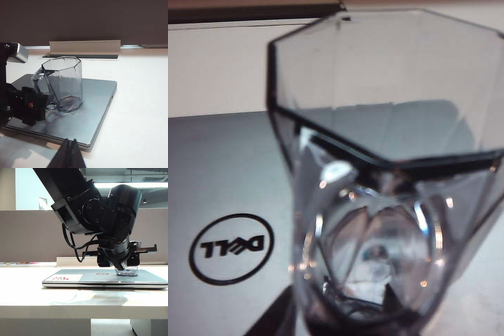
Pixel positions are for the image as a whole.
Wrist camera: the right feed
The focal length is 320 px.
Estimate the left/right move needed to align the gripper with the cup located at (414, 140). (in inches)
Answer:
1.5 in right, more or less.
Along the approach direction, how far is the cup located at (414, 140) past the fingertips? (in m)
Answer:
0.140 m in the pointing direction.
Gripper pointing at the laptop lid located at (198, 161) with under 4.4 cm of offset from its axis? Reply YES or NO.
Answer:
NO
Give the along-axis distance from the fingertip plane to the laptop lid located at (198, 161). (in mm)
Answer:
I'd say 109 mm.
